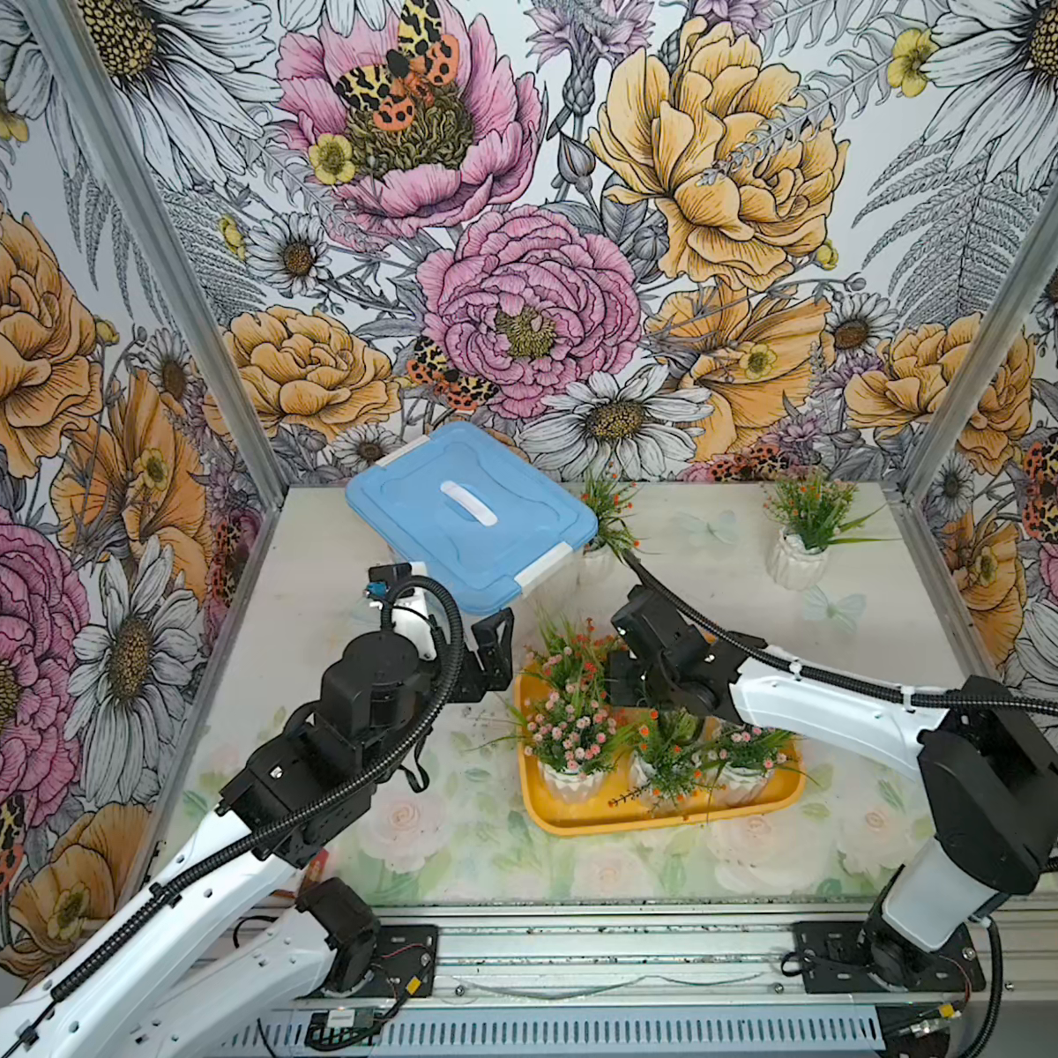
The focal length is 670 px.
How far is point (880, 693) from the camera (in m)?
0.517
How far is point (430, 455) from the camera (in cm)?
104.4
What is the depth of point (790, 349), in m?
1.066
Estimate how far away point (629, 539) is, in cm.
100.4
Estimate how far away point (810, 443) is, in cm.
122.0
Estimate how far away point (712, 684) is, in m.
0.625
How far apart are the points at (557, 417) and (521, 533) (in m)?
0.323
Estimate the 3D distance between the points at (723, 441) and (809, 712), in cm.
73.0
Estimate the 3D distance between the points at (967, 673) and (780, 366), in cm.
55.7
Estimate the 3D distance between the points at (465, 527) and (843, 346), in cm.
66.5
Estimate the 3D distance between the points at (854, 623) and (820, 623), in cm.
5.2
